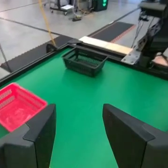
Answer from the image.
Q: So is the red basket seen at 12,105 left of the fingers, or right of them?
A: Left.
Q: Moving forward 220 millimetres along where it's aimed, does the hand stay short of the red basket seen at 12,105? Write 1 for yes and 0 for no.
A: 1
